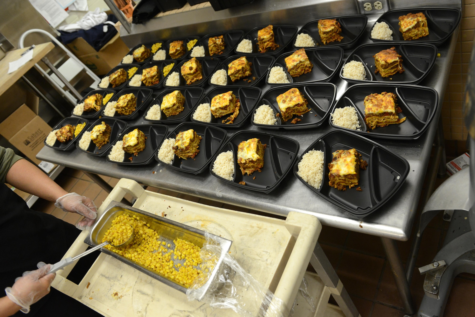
[INFO] breadth of the clear plastic glove seen at (30,287) (meters): 0.09
[INFO] dist the clear plastic glove seen at (30,287) to the stainless steel steam pan seen at (163,232) (meters): 0.44
[INFO] the yellow corn in tray seen at (155,250) range from camera (meters): 1.23
[INFO] depth at the clear plastic glove seen at (30,287) (meters): 1.07
[INFO] the yellow corn in tray seen at (155,250) - width (meters): 0.12
